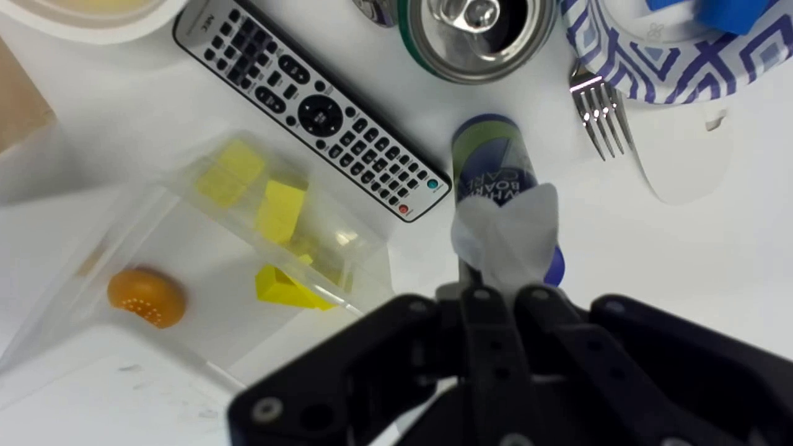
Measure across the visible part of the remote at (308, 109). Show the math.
Actual size ≈ 4.7 cm
Endpoints: (291, 132), (333, 78)
Apparent size = √((333 − 291)² + (132 − 78)²) = 68 px
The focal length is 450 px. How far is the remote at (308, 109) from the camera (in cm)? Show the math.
Depth = focal length × actual size / apparent size = 450 × 4.7 / 68 = 31.1 cm
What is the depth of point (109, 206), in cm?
38.2
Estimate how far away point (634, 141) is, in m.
0.31
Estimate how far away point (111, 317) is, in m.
0.28
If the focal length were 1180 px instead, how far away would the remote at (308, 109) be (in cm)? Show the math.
Depth = focal length × actual size / apparent size = 1180 × 4.7 / 68 = 81.6 cm
